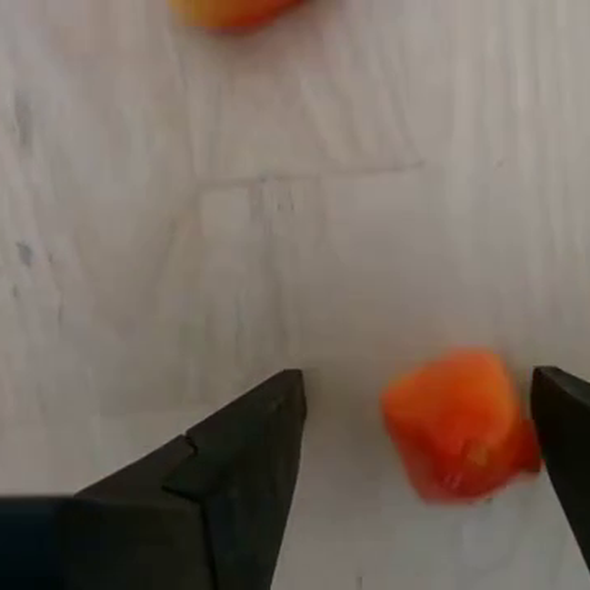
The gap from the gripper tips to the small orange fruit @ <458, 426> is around 0.018 m.
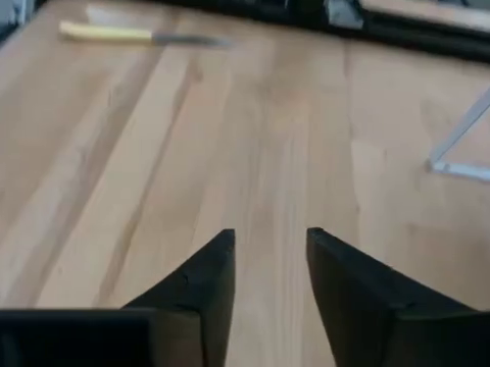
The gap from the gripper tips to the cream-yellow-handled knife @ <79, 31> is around 0.412 m.
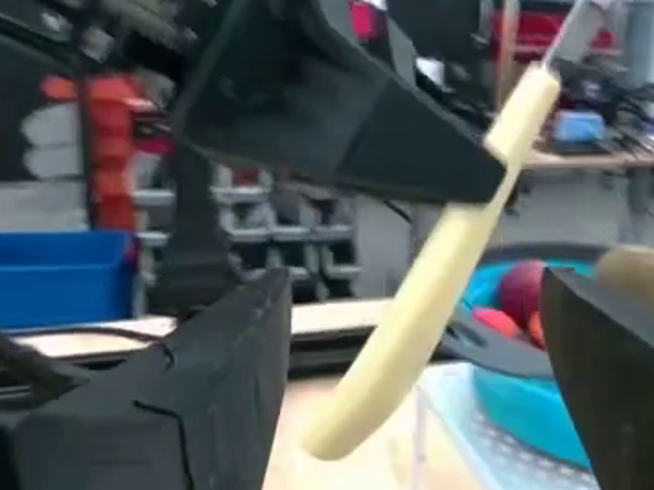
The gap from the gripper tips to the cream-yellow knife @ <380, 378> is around 0.035 m.
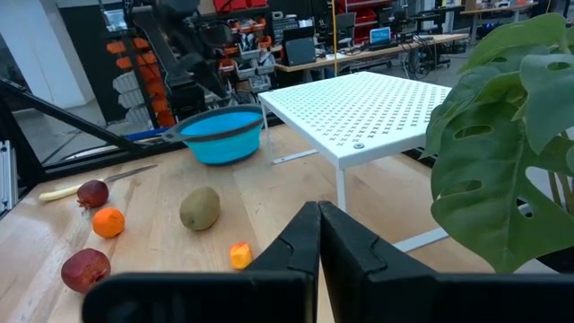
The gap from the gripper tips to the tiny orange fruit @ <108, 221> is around 0.408 m.
